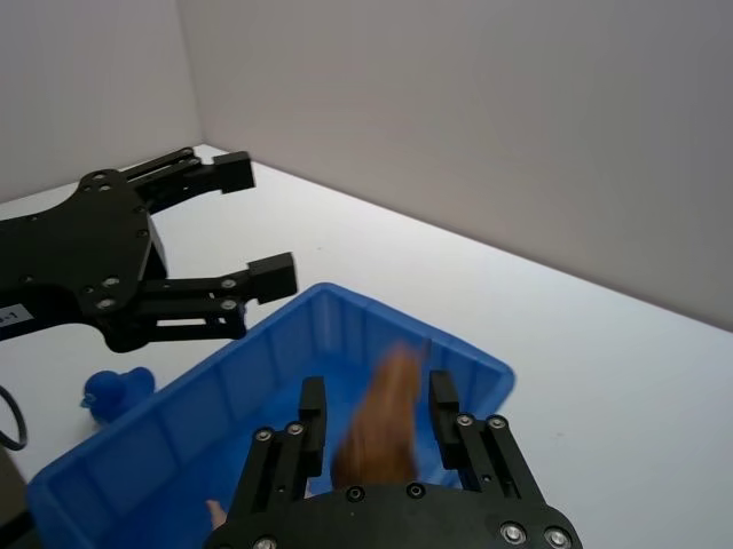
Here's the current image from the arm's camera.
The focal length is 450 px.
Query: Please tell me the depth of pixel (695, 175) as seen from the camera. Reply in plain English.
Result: About 15.7in.
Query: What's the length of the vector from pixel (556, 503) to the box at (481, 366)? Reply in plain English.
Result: About 4.0in.
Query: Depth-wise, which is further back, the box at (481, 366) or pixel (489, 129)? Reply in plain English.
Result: Pixel (489, 129) is the more distant one.
